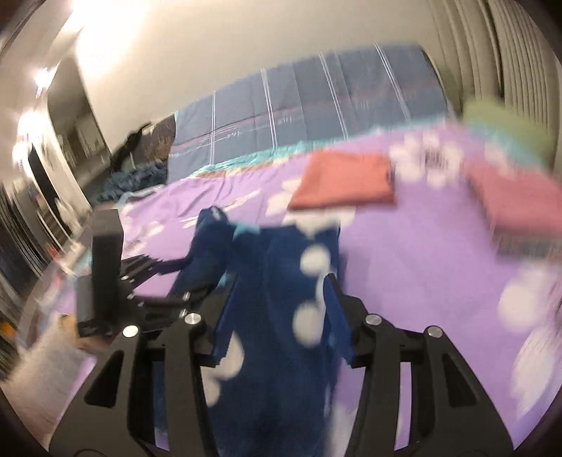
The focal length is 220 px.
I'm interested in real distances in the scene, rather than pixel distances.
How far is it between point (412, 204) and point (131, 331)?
1.270 feet

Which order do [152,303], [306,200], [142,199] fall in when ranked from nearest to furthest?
1. [152,303]
2. [306,200]
3. [142,199]

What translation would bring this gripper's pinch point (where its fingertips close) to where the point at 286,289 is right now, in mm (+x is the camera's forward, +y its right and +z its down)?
(55, 4, 22)

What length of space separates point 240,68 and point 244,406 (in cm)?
137.8

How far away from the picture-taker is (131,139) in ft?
3.785

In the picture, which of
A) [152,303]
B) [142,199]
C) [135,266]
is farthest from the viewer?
[142,199]

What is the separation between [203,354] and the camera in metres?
0.064

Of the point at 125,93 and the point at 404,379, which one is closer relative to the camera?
the point at 404,379

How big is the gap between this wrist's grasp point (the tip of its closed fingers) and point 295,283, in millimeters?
61

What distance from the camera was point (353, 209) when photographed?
0.346 m

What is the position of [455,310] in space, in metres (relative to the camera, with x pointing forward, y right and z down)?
(0.153, 0.177, 0.089)

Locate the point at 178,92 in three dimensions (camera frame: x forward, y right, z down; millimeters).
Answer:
(1130, -684, -867)

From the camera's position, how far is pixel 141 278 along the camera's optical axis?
217mm

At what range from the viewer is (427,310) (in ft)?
0.559

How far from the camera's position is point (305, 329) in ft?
0.498

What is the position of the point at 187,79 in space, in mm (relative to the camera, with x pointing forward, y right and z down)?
(1078, -608, -924)

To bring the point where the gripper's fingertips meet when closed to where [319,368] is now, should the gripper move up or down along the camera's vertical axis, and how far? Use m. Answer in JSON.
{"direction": "down", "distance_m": 0.071}

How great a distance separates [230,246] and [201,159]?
2.814ft

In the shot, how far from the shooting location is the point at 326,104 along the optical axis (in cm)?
87.0

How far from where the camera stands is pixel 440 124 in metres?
0.586

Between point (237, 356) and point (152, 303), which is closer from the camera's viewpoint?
point (237, 356)

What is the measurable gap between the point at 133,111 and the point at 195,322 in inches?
73.81

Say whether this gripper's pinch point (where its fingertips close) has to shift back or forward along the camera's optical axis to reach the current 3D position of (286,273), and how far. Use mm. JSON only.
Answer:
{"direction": "forward", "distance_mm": 69}

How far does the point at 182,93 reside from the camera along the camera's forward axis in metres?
1.129

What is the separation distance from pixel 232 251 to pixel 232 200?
0.480 meters

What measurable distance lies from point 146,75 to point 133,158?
64.5 centimetres
